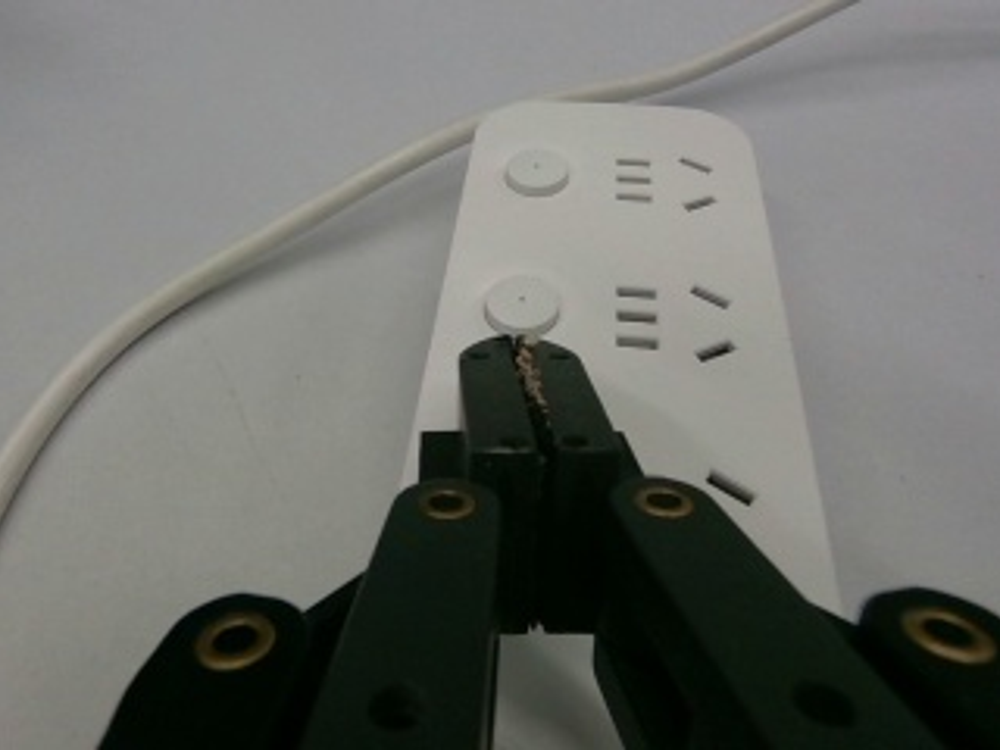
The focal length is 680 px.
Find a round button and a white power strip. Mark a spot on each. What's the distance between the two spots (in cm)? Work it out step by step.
Round button: at (523, 304), depth ≈ 13.0 cm
White power strip: at (614, 254), depth ≈ 14.0 cm
Offset in the image plane ≈ 2.3 cm
Depth offset = 14.0 − 13.0 = 1.0 cm
Total distance = √(offset in the image plane² + depth offset²) = √(2.3² + 1.0²) = 2.5 cm
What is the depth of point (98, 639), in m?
0.125
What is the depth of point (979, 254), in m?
0.179
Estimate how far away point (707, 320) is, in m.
0.127
